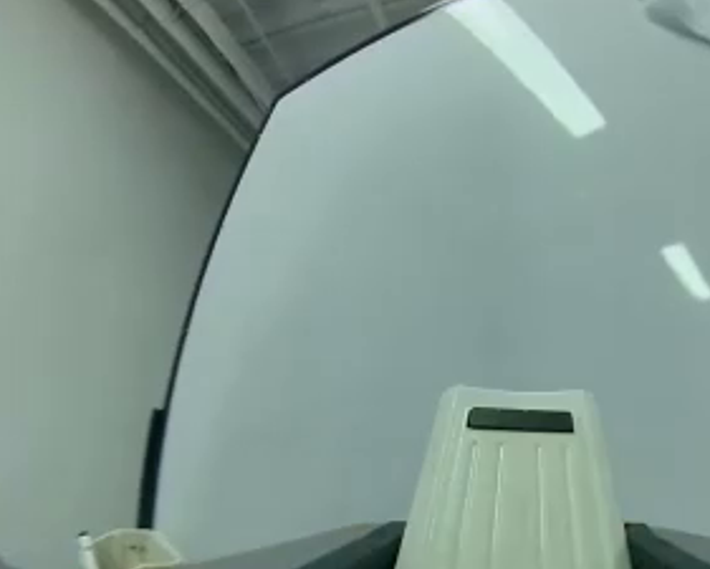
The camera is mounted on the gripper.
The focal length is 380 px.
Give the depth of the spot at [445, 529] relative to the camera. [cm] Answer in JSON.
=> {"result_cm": 8.5}
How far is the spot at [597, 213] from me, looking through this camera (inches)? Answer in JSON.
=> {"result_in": 8.2}
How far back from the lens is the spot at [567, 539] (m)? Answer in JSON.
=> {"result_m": 0.069}
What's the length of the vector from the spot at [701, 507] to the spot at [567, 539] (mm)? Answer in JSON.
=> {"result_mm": 118}
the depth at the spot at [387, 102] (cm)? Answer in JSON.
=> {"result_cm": 44.7}
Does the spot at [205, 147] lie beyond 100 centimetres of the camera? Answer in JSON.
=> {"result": true}
